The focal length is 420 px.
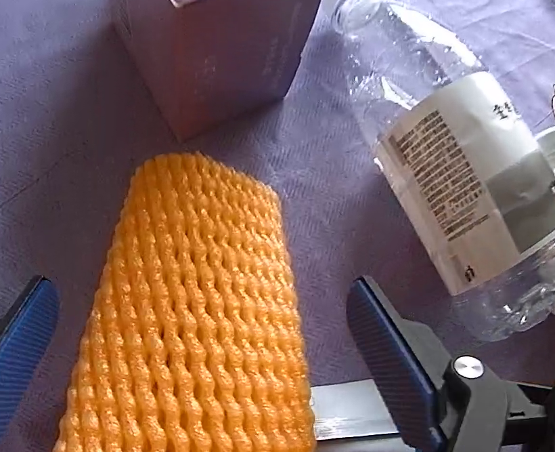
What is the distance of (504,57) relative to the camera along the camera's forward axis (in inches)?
9.06

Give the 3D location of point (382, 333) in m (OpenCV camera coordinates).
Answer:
(0.027, 0.027, 0.100)

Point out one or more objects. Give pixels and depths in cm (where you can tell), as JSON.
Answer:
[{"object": "orange foam net", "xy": [185, 381]}, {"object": "blue-tipped sachet", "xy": [354, 428], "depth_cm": 12.7}, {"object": "clear plastic bottle", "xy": [449, 164]}]

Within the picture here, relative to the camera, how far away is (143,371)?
9.3 cm

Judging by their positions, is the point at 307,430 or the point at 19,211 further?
the point at 19,211

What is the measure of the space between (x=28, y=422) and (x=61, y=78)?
14.6cm

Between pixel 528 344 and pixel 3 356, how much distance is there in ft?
0.694

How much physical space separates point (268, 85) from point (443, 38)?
0.255 feet

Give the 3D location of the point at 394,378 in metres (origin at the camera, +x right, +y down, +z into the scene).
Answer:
(0.029, 0.036, 0.092)

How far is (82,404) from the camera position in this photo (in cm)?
8.6

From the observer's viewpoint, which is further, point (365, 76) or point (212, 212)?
point (365, 76)

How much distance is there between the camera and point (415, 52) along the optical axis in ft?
0.497

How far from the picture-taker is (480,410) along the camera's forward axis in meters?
0.069

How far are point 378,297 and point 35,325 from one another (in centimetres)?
9.0

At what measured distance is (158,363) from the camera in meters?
0.095

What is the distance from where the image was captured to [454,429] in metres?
0.067

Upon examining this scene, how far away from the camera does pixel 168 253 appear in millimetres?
112
